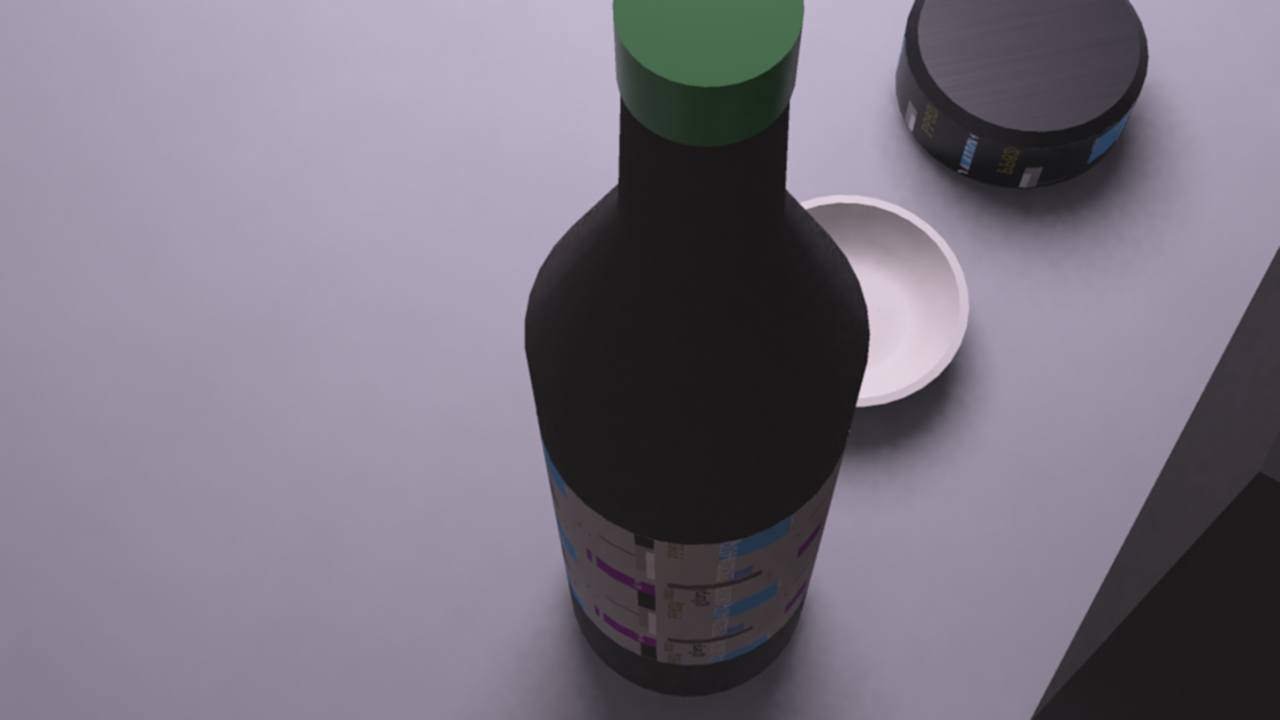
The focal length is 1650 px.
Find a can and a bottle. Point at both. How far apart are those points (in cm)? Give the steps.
Can: at (1020, 85), depth ≈ 56.6 cm
Bottle: at (696, 357), depth ≈ 32.0 cm
Offset in the image plane ≈ 15.2 cm
Depth offset = 56.6 − 32.0 = 24.6 cm
Distance = √(offset in the image plane² + depth offset²) = √(15.2² + 24.6²) = 28.9 cm
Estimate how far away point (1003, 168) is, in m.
0.57
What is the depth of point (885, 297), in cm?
56.7
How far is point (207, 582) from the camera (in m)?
0.53
